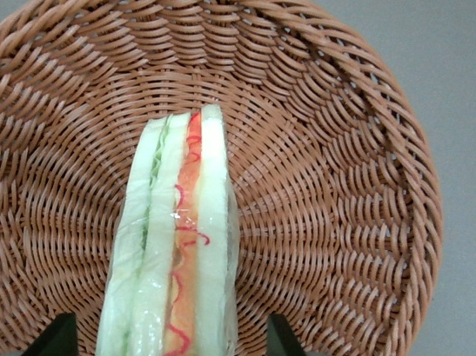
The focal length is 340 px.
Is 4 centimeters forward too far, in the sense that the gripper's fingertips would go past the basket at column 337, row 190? No
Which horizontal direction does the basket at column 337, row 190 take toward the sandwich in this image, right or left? Left
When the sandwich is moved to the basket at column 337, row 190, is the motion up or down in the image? Up
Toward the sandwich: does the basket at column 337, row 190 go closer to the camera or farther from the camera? Closer
